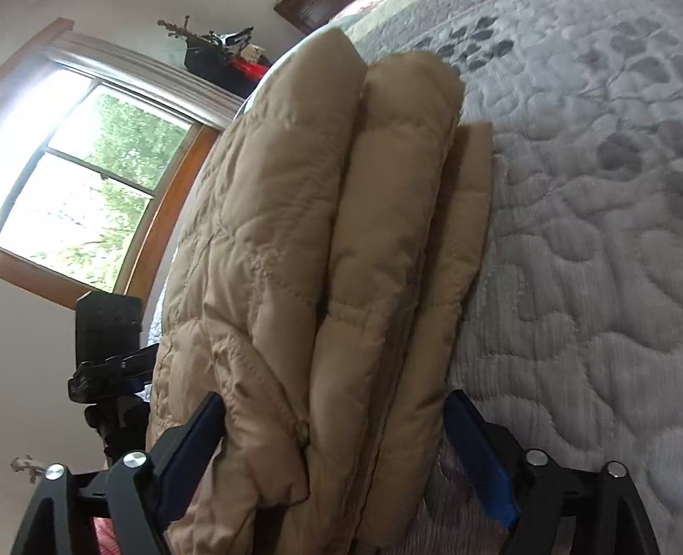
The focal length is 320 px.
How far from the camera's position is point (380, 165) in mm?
100

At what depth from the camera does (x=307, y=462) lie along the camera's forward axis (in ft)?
0.30

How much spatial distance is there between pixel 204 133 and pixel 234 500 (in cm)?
224.3

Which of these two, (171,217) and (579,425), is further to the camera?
(171,217)

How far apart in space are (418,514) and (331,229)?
0.12 m

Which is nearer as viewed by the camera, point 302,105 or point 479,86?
point 302,105

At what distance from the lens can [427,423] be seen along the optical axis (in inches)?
4.09

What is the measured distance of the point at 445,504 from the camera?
92mm

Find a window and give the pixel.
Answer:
(77, 179)

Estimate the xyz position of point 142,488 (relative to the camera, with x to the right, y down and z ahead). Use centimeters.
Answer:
(-5.1, 5.2, 5.5)

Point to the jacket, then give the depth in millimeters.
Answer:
(324,277), 102 millimeters

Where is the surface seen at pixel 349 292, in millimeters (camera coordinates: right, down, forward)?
(3, 4, 97)

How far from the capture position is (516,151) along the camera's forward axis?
5.00 inches

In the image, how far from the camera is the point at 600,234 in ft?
0.28

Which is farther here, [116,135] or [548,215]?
[116,135]

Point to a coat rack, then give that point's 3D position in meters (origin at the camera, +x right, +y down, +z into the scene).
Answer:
(221, 56), at (-0.849, -1.648, 1.779)

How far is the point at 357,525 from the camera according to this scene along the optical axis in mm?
98

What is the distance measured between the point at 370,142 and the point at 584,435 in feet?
0.40

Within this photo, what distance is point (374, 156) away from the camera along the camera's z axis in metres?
0.10

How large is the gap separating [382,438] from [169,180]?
2.04 metres
